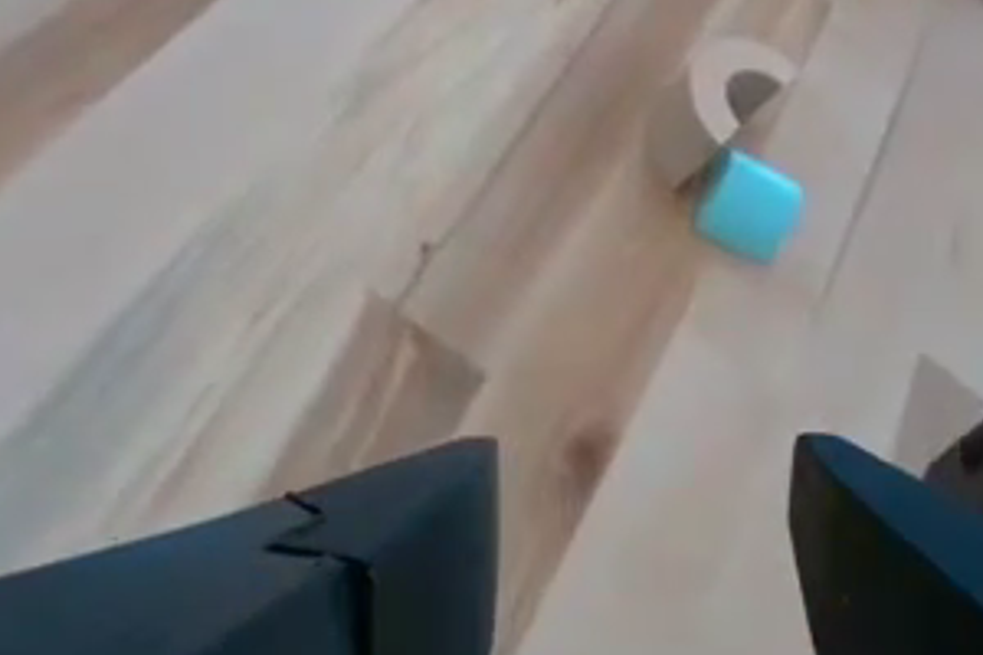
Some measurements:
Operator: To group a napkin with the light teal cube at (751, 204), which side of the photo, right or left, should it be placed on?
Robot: right
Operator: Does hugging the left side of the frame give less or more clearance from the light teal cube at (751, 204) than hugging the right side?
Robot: more
